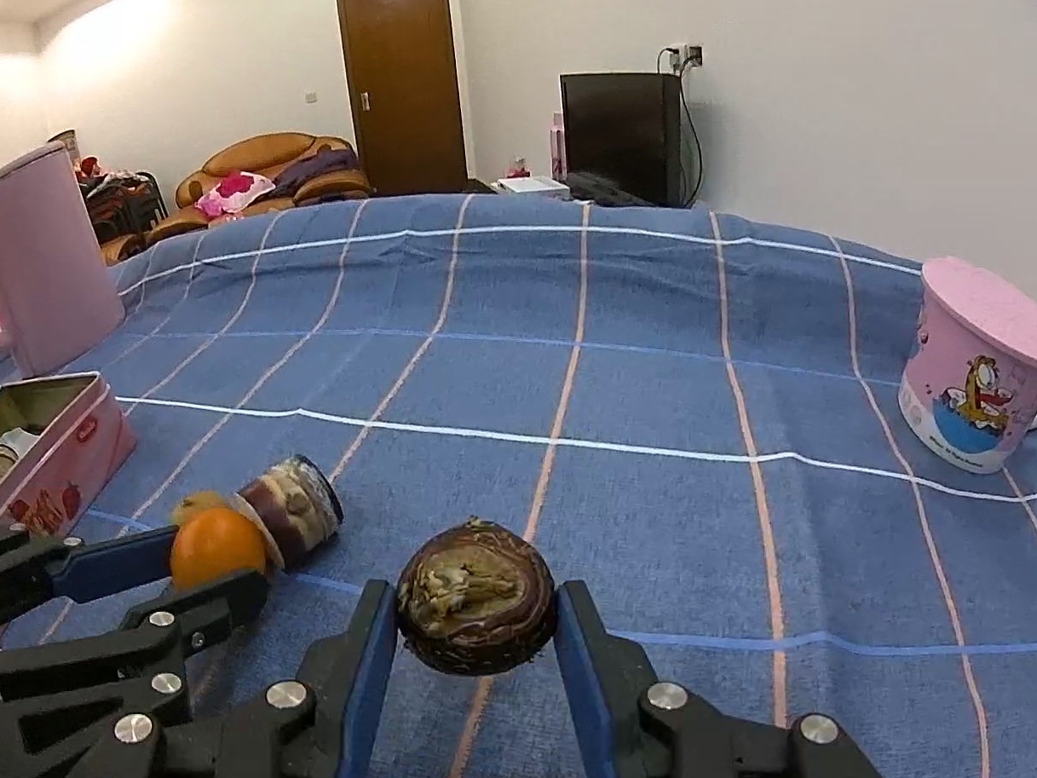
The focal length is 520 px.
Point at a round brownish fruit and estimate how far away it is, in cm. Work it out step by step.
Pixel: (476, 609)
Edges: (404, 636), (547, 566)
Size in the image = √((547 - 404)² + (636 - 566)²) = 159 px
True size ≈ 3.5 cm
Depth = focal length · true size / size in the image = 520 · 3.5 / 159 = 11.4 cm
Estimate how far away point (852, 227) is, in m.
0.838
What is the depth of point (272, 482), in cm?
17.6
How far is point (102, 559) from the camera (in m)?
0.140
